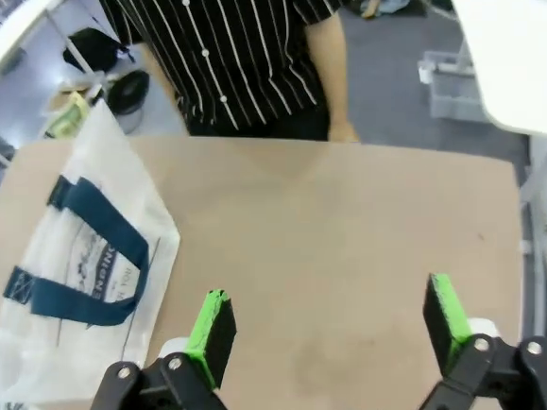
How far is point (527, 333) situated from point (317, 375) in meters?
1.114

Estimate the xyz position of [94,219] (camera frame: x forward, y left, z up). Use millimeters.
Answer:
(365, 209, -16)

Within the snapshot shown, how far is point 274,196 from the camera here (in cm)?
56.1

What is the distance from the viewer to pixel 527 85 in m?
0.545

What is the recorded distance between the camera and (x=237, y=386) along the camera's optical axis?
0.424 m

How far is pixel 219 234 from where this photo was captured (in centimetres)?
54.8

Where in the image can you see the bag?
(72,268)

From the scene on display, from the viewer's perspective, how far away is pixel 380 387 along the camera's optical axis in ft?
1.269

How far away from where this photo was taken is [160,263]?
0.507 metres

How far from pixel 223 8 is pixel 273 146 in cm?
26.5

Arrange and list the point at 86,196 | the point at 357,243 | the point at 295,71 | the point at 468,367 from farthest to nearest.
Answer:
1. the point at 295,71
2. the point at 357,243
3. the point at 86,196
4. the point at 468,367

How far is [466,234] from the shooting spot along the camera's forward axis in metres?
0.459

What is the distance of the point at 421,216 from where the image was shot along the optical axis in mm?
489

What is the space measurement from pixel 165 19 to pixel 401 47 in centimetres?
200.1

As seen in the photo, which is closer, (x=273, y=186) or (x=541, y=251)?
(x=273, y=186)

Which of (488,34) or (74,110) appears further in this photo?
(74,110)

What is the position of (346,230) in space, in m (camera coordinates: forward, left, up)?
(0.505, -0.109, -0.038)

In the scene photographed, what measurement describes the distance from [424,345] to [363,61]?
2.011 m
